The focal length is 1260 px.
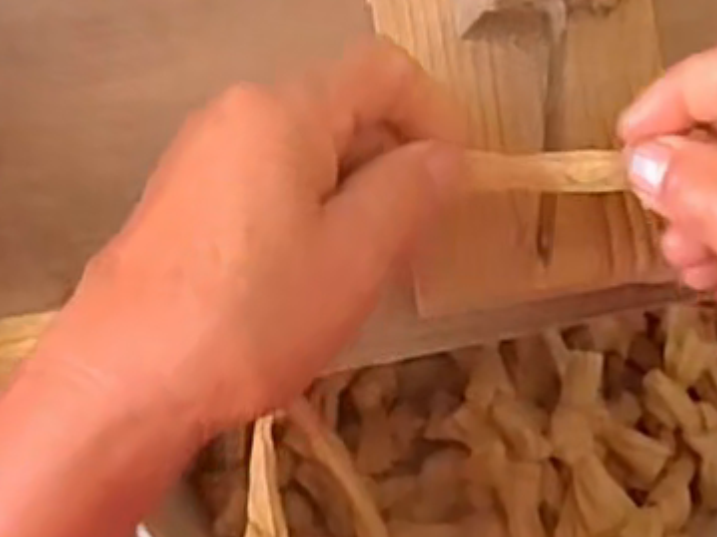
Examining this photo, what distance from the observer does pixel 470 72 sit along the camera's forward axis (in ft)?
1.301

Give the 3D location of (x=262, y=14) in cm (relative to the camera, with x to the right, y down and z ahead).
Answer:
(-3.1, -8.4, 42.3)

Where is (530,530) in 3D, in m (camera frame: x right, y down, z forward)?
(0.072, 0.109, 0.518)

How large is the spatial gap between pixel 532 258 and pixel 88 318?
0.500 ft

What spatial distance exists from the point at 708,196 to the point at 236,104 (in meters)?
0.122

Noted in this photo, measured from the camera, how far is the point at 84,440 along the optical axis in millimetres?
281

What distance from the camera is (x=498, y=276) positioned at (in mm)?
392

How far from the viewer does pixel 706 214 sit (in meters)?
0.321

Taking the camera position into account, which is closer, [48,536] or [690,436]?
[48,536]

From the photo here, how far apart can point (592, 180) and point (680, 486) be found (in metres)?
0.226

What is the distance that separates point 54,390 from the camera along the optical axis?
287mm

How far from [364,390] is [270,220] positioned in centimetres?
25.7

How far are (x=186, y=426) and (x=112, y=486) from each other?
0.020 meters

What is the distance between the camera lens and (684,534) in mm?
536

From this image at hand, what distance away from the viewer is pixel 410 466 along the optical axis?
53.3cm

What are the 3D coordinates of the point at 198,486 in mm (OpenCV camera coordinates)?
(-64, 89, 526)

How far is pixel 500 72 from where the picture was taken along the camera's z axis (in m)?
0.398

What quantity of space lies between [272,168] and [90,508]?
85 mm

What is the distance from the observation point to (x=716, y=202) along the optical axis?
1.046 feet
